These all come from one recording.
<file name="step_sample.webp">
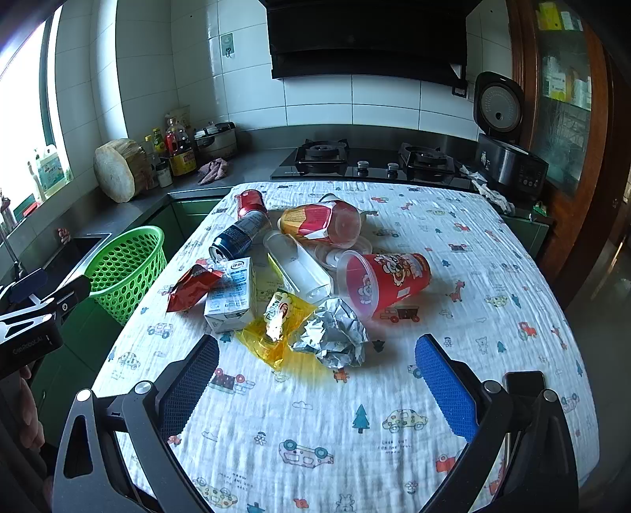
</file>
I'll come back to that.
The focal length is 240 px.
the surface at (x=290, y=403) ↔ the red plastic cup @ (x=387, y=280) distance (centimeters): 18
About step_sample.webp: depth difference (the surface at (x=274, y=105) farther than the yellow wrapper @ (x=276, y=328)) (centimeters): 74
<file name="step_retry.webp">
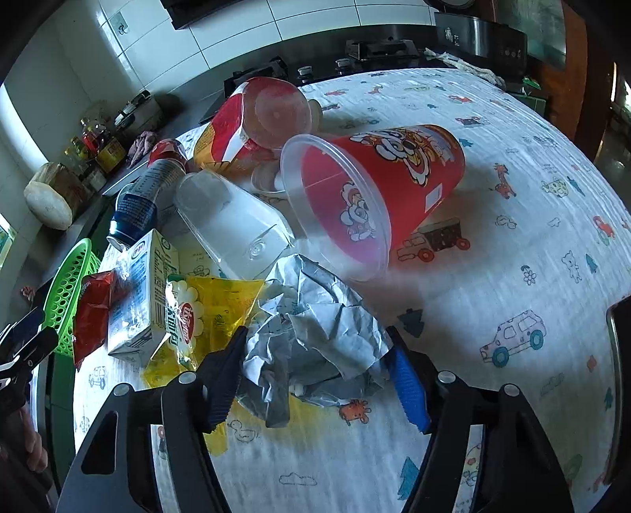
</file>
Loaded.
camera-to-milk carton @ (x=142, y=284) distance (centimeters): 15
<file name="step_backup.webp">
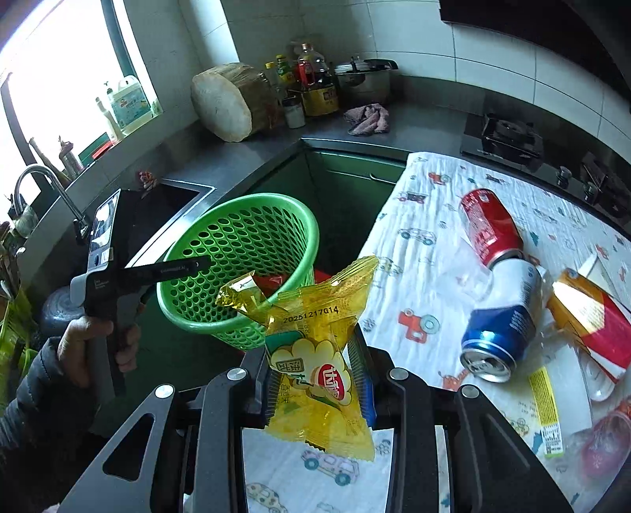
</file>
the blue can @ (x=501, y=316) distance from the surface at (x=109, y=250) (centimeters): 34
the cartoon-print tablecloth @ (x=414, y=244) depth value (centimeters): 29
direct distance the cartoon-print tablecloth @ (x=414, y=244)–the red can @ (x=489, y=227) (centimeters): 10
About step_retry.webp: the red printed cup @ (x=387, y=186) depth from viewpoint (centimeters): 10
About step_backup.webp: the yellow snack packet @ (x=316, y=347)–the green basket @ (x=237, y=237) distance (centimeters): 42
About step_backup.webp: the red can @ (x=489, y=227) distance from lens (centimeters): 22
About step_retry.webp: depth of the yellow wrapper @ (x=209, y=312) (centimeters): 11
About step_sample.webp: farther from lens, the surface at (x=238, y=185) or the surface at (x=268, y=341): surface at (x=238, y=185)
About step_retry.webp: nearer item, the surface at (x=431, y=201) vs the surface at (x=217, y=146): surface at (x=431, y=201)
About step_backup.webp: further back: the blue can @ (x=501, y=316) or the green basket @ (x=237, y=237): green basket
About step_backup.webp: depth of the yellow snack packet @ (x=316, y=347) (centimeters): 9
